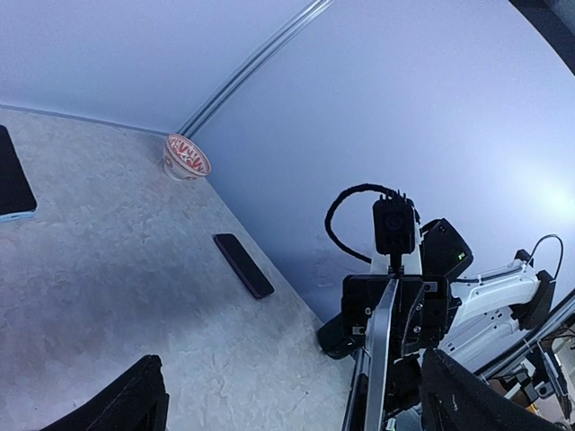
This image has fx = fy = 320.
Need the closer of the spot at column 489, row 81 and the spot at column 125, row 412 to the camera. the spot at column 125, row 412
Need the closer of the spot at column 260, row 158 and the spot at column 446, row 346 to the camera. the spot at column 446, row 346
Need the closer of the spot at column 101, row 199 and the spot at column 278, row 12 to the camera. the spot at column 101, row 199
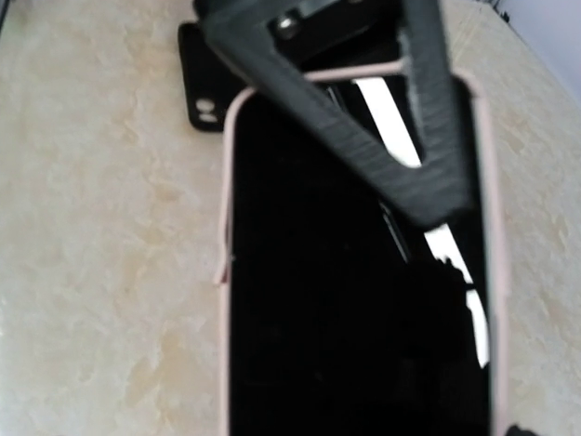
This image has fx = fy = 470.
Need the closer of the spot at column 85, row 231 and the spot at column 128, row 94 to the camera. the spot at column 85, row 231
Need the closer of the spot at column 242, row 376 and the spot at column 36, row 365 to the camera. the spot at column 242, row 376
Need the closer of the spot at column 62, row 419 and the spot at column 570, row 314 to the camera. the spot at column 62, row 419
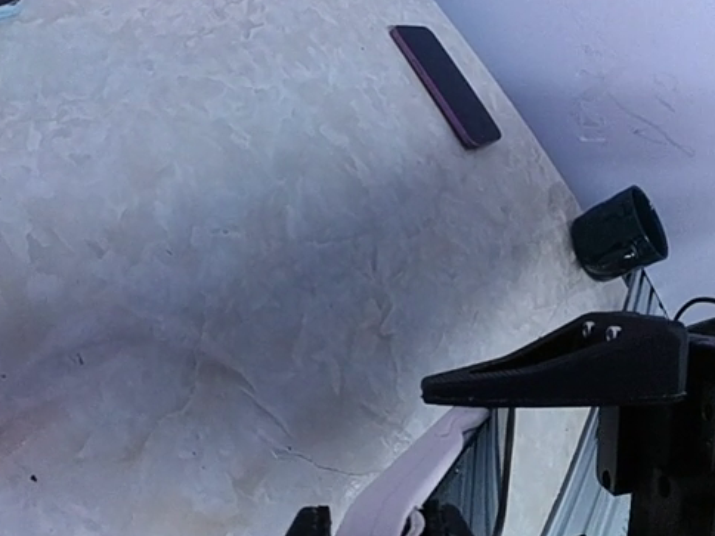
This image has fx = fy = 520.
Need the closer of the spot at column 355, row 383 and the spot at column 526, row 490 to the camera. the spot at column 355, row 383
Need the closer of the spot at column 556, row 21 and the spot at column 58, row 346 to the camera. the spot at column 58, row 346
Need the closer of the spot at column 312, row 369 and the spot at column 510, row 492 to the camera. the spot at column 312, row 369
